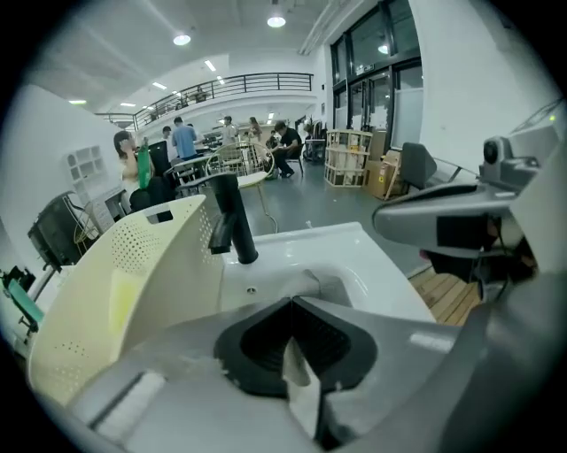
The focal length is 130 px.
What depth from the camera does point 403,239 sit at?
78mm

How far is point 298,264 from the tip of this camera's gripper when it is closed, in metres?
0.152

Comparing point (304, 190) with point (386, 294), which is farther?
point (304, 190)

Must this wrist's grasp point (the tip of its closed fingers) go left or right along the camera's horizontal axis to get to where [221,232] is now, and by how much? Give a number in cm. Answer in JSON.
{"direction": "left", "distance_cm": 9.2}

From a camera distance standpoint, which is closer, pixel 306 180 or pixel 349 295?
pixel 349 295

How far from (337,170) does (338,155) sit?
0.230 meters

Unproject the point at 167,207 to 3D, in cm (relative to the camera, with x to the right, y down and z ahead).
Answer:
(-22.1, -4.3, 19.6)

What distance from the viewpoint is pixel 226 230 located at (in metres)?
0.164

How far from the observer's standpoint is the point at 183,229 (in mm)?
133

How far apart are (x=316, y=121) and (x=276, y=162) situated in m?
3.066

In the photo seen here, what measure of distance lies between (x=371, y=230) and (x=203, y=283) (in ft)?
4.462

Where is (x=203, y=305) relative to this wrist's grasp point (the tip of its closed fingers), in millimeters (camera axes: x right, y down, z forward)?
(-124, 50, 42)

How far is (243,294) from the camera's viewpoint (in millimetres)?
213

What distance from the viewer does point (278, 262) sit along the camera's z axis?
264mm

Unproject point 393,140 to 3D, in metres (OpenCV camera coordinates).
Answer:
(2.092, -1.794, 1.926)

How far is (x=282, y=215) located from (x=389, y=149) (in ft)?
8.826

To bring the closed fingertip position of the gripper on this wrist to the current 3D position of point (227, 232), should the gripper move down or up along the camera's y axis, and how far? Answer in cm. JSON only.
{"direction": "up", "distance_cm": 5.1}

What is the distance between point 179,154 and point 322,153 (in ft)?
12.312

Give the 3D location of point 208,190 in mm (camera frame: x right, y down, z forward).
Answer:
(-1536, -777, 2317)

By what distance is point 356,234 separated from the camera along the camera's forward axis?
318mm

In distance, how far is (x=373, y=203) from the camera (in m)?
1.573

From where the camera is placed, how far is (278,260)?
0.881 ft

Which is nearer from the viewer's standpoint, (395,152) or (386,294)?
(386,294)

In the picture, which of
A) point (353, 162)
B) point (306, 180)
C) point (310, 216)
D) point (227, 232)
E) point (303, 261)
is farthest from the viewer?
point (306, 180)

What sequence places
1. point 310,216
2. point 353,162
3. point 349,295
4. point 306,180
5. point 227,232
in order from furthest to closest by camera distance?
1. point 306,180
2. point 353,162
3. point 310,216
4. point 349,295
5. point 227,232

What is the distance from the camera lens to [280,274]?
24.1 cm

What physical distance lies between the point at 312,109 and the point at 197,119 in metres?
4.268
